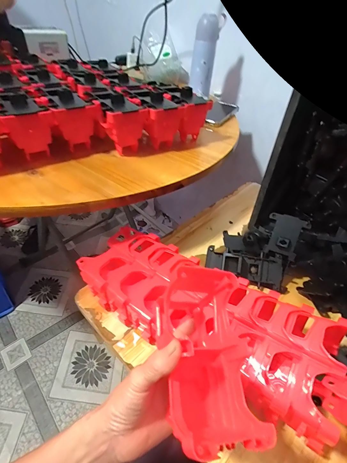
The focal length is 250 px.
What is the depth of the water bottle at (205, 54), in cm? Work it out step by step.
Endpoints: (213, 13), (195, 93)
Actual size ≈ 24.4 cm
Size in pixels = √((213 - 195)² + (93 - 13)²) = 82 px
Depth = focal length × actual size / size in pixels = 250 × 24.4 / 82 = 74.4 cm
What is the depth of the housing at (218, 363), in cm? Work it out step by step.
Endpoints: (177, 269), (216, 458)
Actual size ≈ 20.3 cm
Size in pixels = √((216 - 177)² + (458 - 269)²) = 193 px
Depth = focal length × actual size / size in pixels = 250 × 20.3 / 193 = 26.3 cm
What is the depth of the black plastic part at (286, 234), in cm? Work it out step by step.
Endpoints: (291, 215), (279, 254)
Actual size ≈ 7.9 cm
Size in pixels = √((291 - 279)² + (254 - 215)²) = 41 px
Depth = focal length × actual size / size in pixels = 250 × 7.9 / 41 = 48.2 cm
